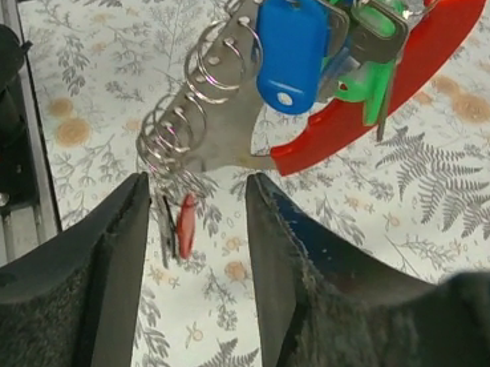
- Scanning this photo from bottom to top, which do you reach first, the blue key near 292,29 or the red curved clip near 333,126?
[A] the red curved clip [B] the blue key
- [A] the red curved clip
- Viewing this photo on a small screen that starts at the top and scrolls down, which of the blue key near 292,29 or the red curved clip comes into view last?
[A] the blue key [B] the red curved clip
- [B] the red curved clip
- If this picture were projected onto a screen, which side would the red curved clip be on for the audience in front: left or right?
[A] left [B] right
- [B] right
- Is the red curved clip more or less of a hazard to an arm working on the left side of the view than to one on the right?
[A] more [B] less
- [B] less
